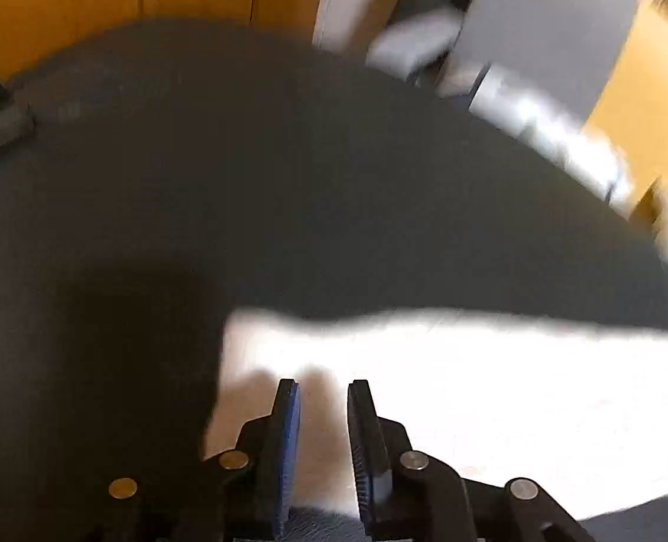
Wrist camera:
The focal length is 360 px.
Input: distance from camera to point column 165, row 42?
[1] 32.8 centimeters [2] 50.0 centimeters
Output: [1] 32.8 centimeters
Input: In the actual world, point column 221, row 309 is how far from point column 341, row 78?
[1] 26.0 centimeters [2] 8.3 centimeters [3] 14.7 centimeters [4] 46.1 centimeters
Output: [1] 26.0 centimeters
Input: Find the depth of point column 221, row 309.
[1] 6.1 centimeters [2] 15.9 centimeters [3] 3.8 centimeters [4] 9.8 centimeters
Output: [2] 15.9 centimeters
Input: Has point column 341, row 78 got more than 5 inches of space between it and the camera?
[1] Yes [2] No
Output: [1] Yes
